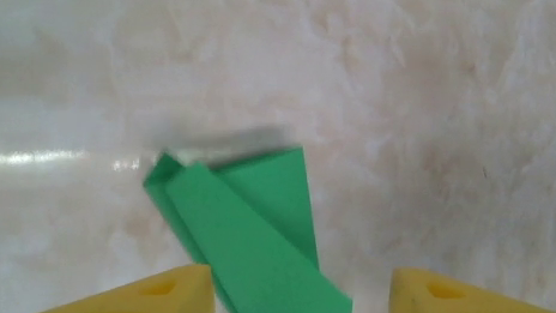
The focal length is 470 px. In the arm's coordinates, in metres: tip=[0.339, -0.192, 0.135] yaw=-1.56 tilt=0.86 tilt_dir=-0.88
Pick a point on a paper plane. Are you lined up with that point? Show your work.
Paper plane: pixel (248, 233)
Where the gripper would land if lowered vertically: (93, 213)
Gap right in the image ≈ 0.053 m
Gap up in the image ≈ -0.010 m
Image right, in the arm's axes = (cos(yaw), sin(yaw)) = (cos(-1.56), sin(-1.56)) = (0.011, -1.000)
Image up, in the arm's axes = (-sin(yaw), cos(yaw)) = (1.000, 0.011)
Move = gap right * image right + gap up * image up = 0.053 * (0.011, -1.000) + (-0.010) * (1.000, 0.011) = (-0.009, -0.053) m
Target = tip + move = (0.339, -0.192) + (-0.009, -0.053) = (0.330, -0.245) m
Length of the move = sqrt((-0.009)^2 + (-0.053)^2) = 0.054 m
Lined up (within 0.02 m)? 0.054 >= 0.02, so no
